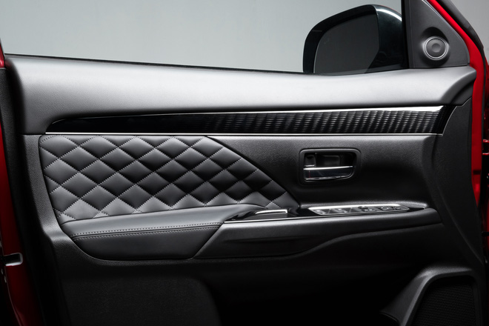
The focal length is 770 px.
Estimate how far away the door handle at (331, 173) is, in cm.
154.9
